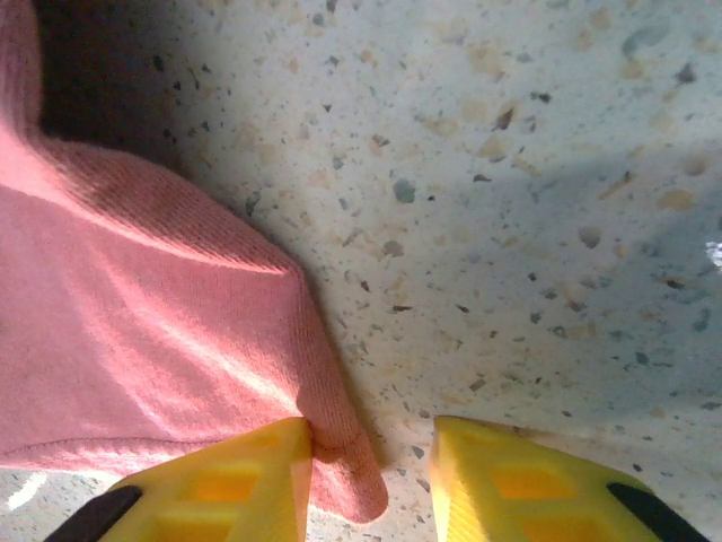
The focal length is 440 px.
**Question:** I need to know: is the point at (16,405) nearer the camera than the point at (584,190) is?
**Answer:** no

**Question:** depth of the point at (631,492)
No need to be exact. Use a full sentence.
**Answer:** Along the camera's viewing axis, the point at (631,492) is 0.06 meters out.

**Question:** what's the real distance the point at (623,321) to the point at (359,414)
No need to be exact. Use a full sentence.
**Answer:** The real-world distance between the point at (623,321) and the point at (359,414) is approximately 0.05 meters.

**Question:** Does the camera see the point at (359,414) at a greater distance than the point at (623,321)?
**Answer:** yes

